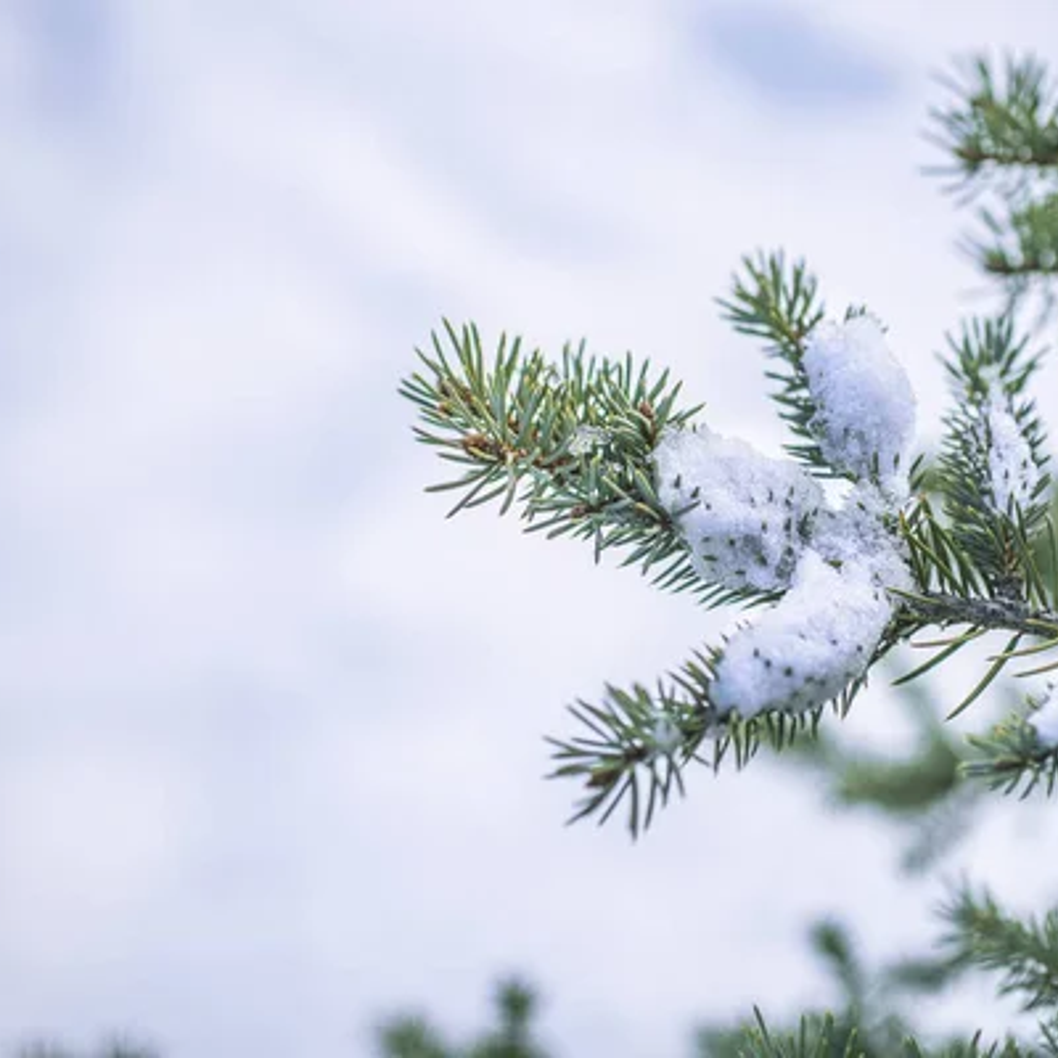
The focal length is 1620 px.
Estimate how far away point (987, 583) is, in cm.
44.3
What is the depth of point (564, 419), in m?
0.43
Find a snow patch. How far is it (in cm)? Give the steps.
Pixel: (805, 641)
Edges: (718, 707), (876, 583)
Apparent size = √((876 − 718)² + (707 − 583)²) = 201 px
Physical size ≈ 4.9 cm
Depth = focal length × physical size ÷ apparent size = 1620 × 4.9 ÷ 201 = 39.5 cm
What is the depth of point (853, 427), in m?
0.45
